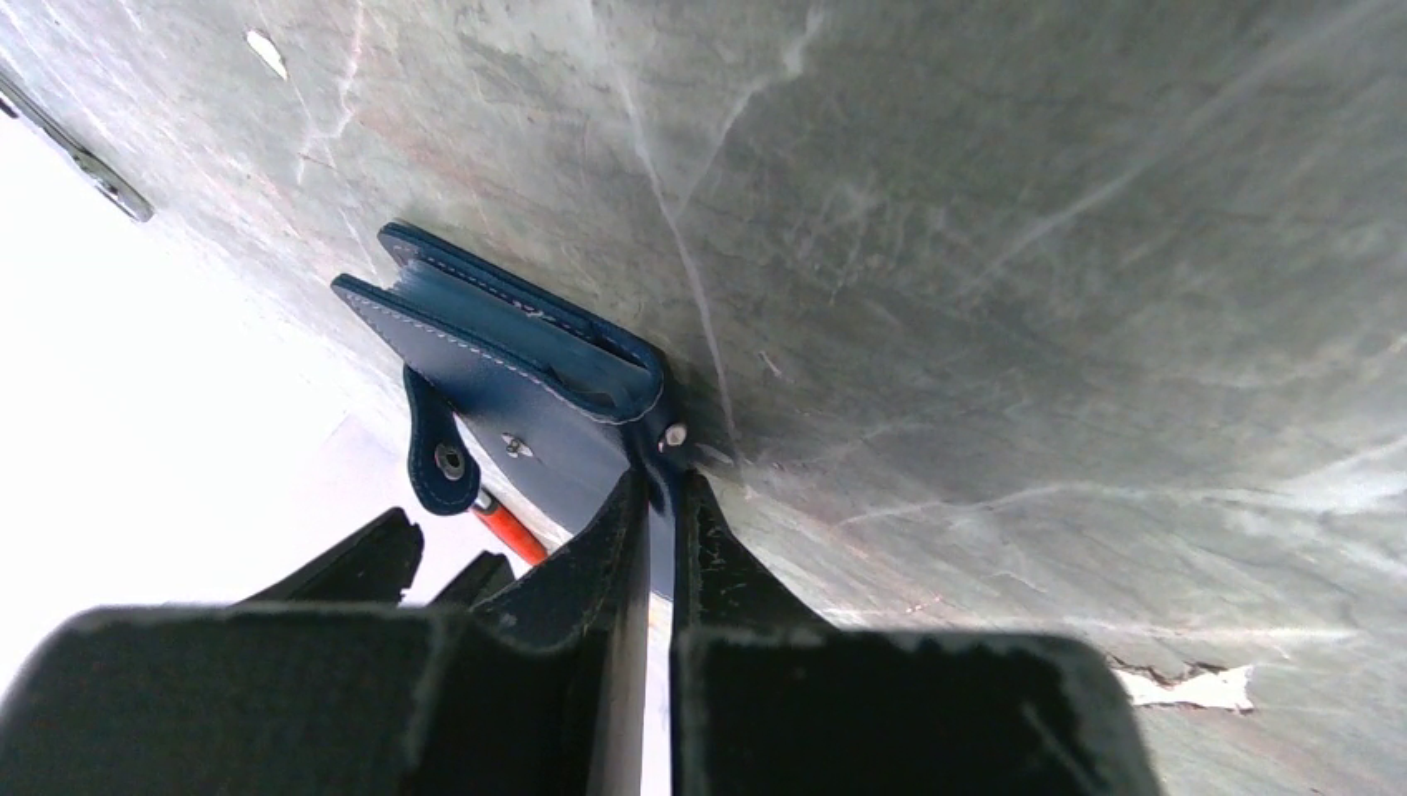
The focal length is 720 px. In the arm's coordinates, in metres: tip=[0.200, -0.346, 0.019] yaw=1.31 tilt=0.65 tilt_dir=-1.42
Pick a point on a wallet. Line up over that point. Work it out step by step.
Wallet: at (555, 385)
Spot straight below the gripper: (697, 453)
Gap right in the picture ≈ -0.022 m
Gap up in the picture ≈ 0.027 m
Picture right, in the arm's axes = (cos(yaw), sin(yaw)) = (cos(1.31), sin(1.31)) = (0.258, 0.966)
Picture up, in the arm's axes = (-sin(yaw), cos(yaw)) = (-0.966, 0.258)
Move = gap right × picture right + gap up × picture up = -0.022 × (0.258, 0.966) + 0.027 × (-0.966, 0.258) = (-0.032, -0.014) m
Goal = tip + move = (0.200, -0.346) + (-0.032, -0.014) = (0.168, -0.360) m
Length of the move = √((-0.032)² + (-0.014)²) = 0.035 m
Lined up to begin with (within 0.02 m)? 0.035 ≥ 0.02, so no
